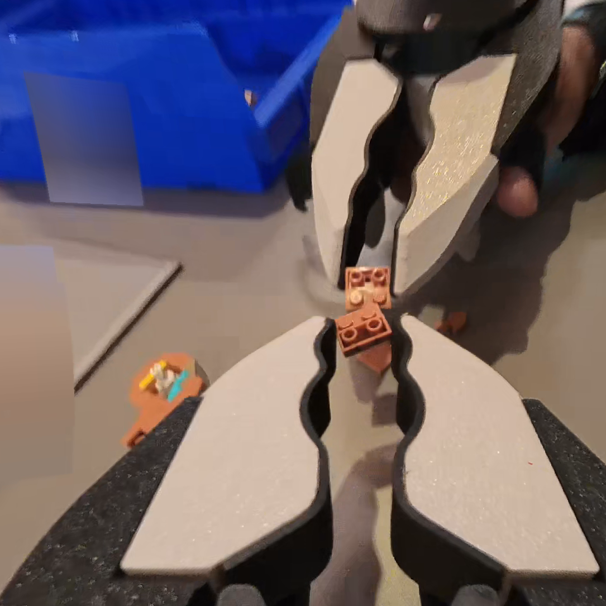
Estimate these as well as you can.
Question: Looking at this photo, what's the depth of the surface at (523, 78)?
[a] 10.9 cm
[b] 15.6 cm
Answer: b

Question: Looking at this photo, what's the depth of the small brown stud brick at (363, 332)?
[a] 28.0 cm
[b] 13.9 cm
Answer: b

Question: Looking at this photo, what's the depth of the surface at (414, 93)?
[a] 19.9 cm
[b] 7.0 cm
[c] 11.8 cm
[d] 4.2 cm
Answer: a

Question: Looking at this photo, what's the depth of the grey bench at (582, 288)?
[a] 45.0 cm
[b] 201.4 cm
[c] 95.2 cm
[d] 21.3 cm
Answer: d

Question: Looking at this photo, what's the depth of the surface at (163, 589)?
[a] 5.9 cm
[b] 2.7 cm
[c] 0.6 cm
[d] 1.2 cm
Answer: a

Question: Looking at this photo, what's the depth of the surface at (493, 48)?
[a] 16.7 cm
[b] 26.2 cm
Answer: a

